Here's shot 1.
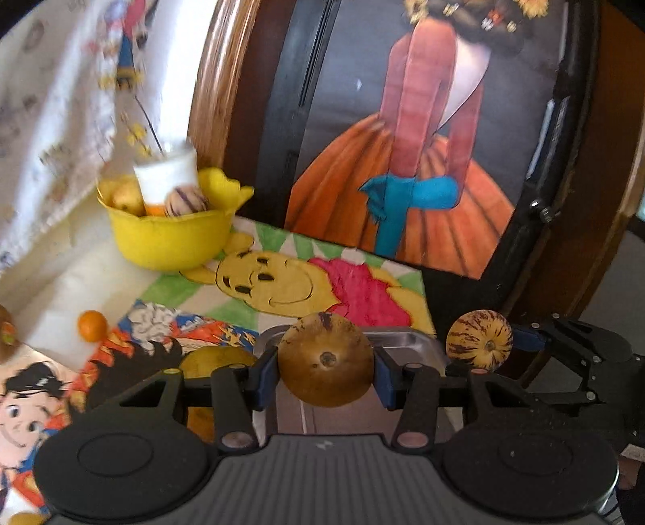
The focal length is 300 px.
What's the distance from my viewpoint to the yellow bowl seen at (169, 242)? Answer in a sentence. The camera is separated from the yellow bowl seen at (169, 242) by 31.0 centimetres.
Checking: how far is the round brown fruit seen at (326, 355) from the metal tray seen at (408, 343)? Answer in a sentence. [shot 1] A straight line from the round brown fruit seen at (326, 355) to the metal tray seen at (408, 343) would be 23.7 centimetres long.
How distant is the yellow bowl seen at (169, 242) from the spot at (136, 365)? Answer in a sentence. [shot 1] From the spot at (136, 365) to the yellow bowl seen at (169, 242) it is 14.5 centimetres.
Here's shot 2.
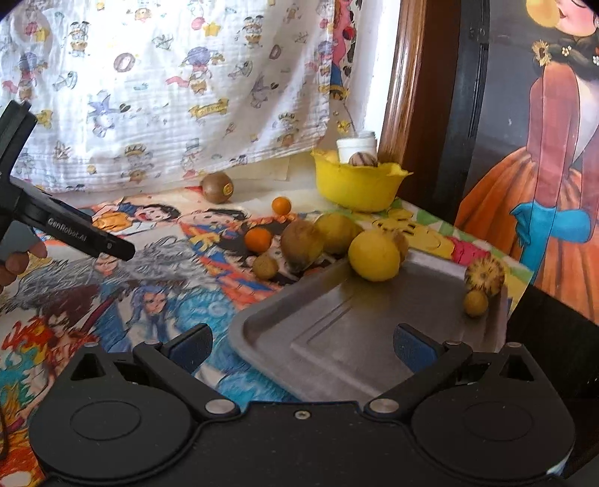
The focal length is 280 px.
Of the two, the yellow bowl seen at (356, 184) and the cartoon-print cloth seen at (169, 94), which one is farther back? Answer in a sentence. Depth comparison of the yellow bowl seen at (356, 184) and the cartoon-print cloth seen at (169, 94): the farther is the yellow bowl.
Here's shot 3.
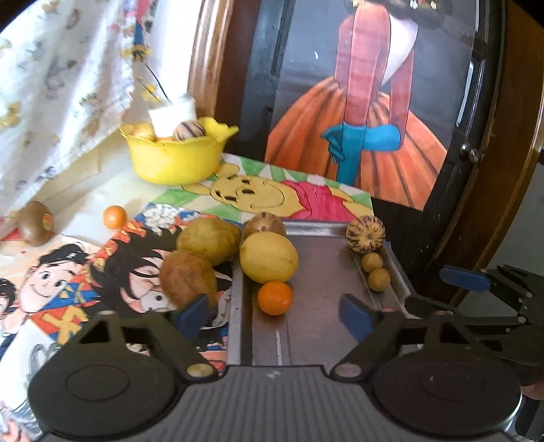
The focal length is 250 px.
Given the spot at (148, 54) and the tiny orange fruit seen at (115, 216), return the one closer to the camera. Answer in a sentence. Comparing the spot at (148, 54) with the tiny orange fruit seen at (115, 216), the nearer to the camera is the tiny orange fruit seen at (115, 216).
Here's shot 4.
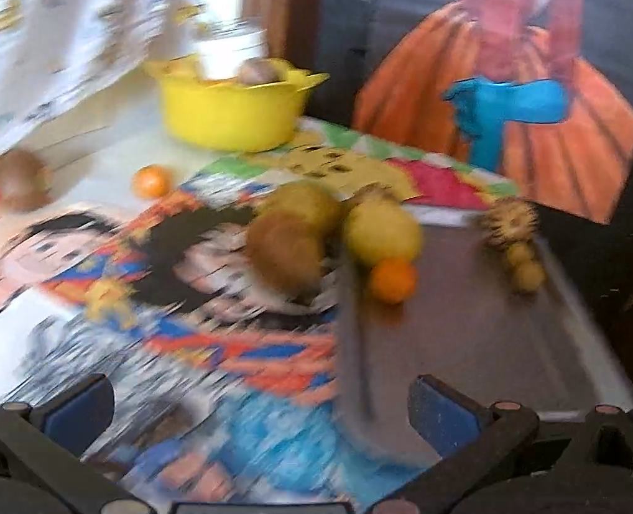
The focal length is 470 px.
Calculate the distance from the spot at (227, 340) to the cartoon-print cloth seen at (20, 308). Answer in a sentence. From the spot at (227, 340) to the cartoon-print cloth seen at (20, 308) it is 13.3 centimetres.
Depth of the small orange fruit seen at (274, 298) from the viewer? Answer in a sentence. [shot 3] Seen from the camera, the small orange fruit seen at (274, 298) lies at a depth of 22.6 centimetres.
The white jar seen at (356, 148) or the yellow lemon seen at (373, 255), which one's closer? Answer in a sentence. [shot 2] Of the yellow lemon seen at (373, 255) and the white jar seen at (356, 148), nearest the camera position is the yellow lemon.
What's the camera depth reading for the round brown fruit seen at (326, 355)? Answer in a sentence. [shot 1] The camera sees the round brown fruit seen at (326, 355) at a depth of 11.9 centimetres.
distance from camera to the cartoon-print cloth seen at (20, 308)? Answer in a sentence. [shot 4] The camera sees the cartoon-print cloth seen at (20, 308) at a depth of 24.0 centimetres.
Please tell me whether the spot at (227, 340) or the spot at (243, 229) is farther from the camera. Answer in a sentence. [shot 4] Of the spot at (227, 340) and the spot at (243, 229), the more remote from the camera is the spot at (243, 229).
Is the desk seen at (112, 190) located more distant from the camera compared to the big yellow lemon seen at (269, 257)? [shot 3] Yes.
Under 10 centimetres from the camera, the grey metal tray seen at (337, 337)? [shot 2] No.
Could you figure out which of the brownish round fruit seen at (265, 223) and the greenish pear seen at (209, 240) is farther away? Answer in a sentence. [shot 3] Of the brownish round fruit seen at (265, 223) and the greenish pear seen at (209, 240), the one with the larger depth is the brownish round fruit.
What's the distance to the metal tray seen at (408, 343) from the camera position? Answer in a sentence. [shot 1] The depth of the metal tray seen at (408, 343) is 33.2 centimetres.
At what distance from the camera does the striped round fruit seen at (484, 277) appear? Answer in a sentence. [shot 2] The striped round fruit seen at (484, 277) lies at roughly 27.3 centimetres from the camera.
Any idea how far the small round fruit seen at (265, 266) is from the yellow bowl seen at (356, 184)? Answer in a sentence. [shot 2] The distance from the small round fruit seen at (265, 266) to the yellow bowl seen at (356, 184) is 29.1 centimetres.
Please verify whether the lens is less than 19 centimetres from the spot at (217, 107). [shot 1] No.
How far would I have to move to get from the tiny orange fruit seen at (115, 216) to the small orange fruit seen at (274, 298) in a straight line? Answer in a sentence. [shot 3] The distance of the tiny orange fruit seen at (115, 216) from the small orange fruit seen at (274, 298) is about 23.4 centimetres.
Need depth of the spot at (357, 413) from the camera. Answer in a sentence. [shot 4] Seen from the camera, the spot at (357, 413) lies at a depth of 22.4 centimetres.
